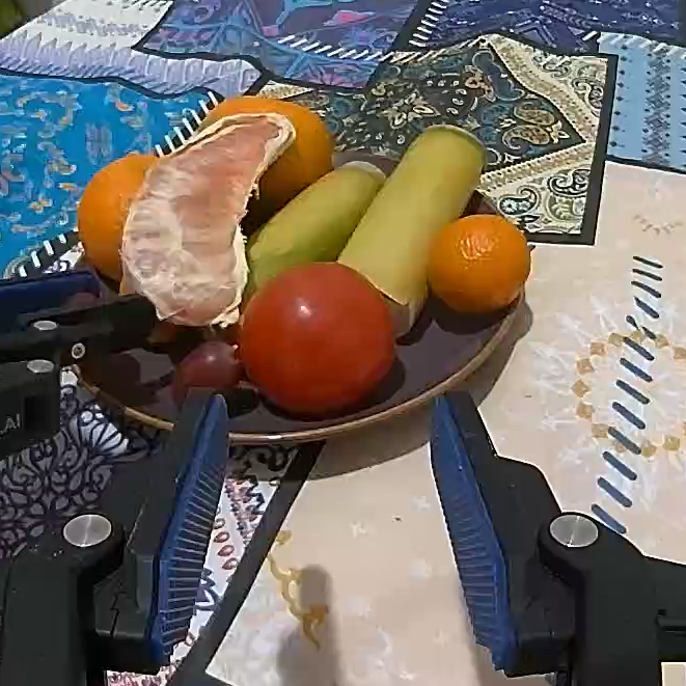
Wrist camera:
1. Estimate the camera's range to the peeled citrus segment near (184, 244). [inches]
8.6 inches
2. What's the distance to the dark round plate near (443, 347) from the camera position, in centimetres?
22.7 centimetres
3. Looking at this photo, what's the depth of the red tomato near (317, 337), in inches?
7.5 inches
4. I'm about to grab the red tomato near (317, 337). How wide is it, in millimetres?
48 millimetres
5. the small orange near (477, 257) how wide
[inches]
1.4 inches
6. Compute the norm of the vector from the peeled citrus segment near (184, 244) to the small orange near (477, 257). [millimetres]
101 millimetres
